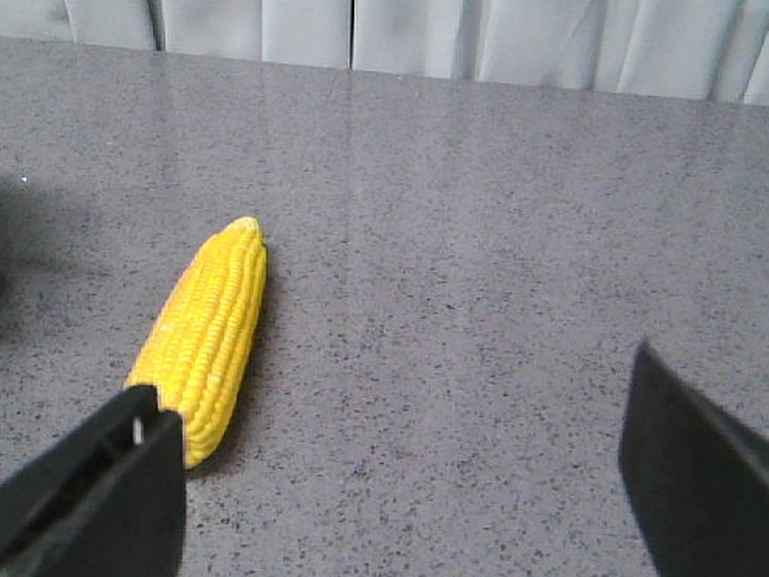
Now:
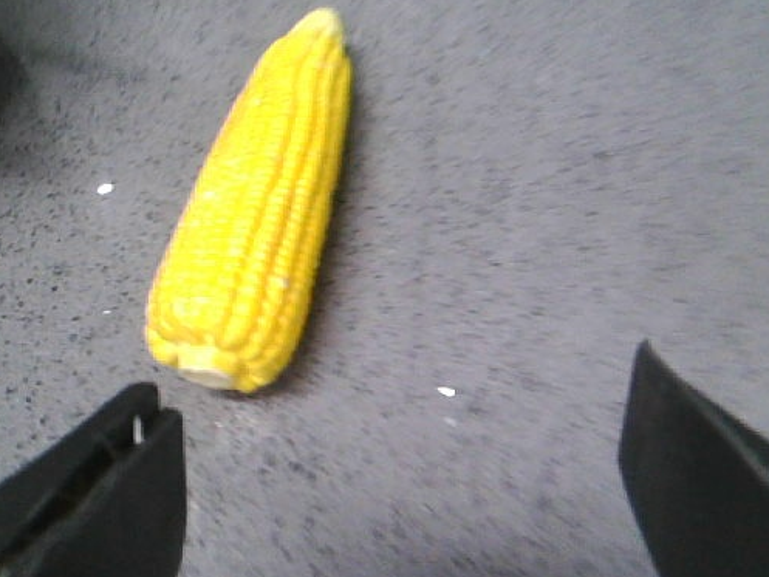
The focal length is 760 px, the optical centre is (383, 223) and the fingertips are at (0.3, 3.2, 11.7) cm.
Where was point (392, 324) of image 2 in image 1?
[298, 423]
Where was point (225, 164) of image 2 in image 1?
[175, 309]
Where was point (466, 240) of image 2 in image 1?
[353, 365]
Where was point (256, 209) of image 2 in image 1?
[199, 333]
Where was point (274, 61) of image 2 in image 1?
[211, 246]
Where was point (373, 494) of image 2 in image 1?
[284, 533]
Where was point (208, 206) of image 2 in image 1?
[163, 334]
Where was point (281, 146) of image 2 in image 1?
[217, 295]
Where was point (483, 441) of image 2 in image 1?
[366, 493]
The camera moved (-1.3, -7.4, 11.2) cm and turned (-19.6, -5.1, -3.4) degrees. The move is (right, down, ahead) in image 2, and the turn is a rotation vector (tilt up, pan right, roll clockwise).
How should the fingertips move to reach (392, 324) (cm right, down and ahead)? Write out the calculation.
Match in image 1: (298, 423)
Lens distortion: small
Without the rotation = (298, 423) rotated by (19.6, 5.1, 3.4) degrees = (364, 155)
Parallax in y = 155 - 324 = -169 px
Pixels from centre = 155 - 223 = -68 px
Depth = (focal length * move down - pixels from centre * move ahead) / parallax = (760 * (-7.4) - (-68) * 11.2) / (-169) = (-5624 - (-761.6)) / (-169) = -4862.4 / (-169) = 28.8 cm
Right of the camera = (x - centre x) * depth / focal length = (392 - 383) * 28.8 / 760 = 0.3 cm
Down from the camera = (y - centre y) * depth / focal length = (324 - 223) * 28.8 / 760 = 3.8 cm
From the fingertips = (right, down, depth) - fingertips = (0.3, 3.8, 28.8) - (0.3, 3.2, 11.7) = (0.0, 0.6, 17.1) cm
Would closing now pinch that exact spot? no
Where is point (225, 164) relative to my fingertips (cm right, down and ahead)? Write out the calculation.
Match in image 1: (175, 309)
Lens distortion: small
Without the rotation = (175, 309) rotated by (19.6, 5.1, 3.4) degrees = (246, 36)
Parallax in y = 36 - 164 = -128 px
Pixels from centre = 36 - 223 = -187 px
Depth = (focal length * move down - pixels from centre * move ahead) / parallax = (760 * (-7.4) - (-187) * 11.2) / (-128) = (-5624 - (-2094.4)) / (-128) = -3529.6 / (-128) = 27.6 cm
Right of the camera = (x - centre x) * depth / focal length = (225 - 383) * 27.6 / 760 = -5.7 cm
Down from the camera = (y - centre y) * depth / focal length = (164 - 223) * 27.6 / 760 = -2.1 cm
From the fingertips = (right, down, depth) - fingertips = (-5.7, -2.1, 27.6) - (0.3, 3.2, 11.7) = (-6.0, -5.3, 15.9) cm
Would closing now pinch that exact spot? no
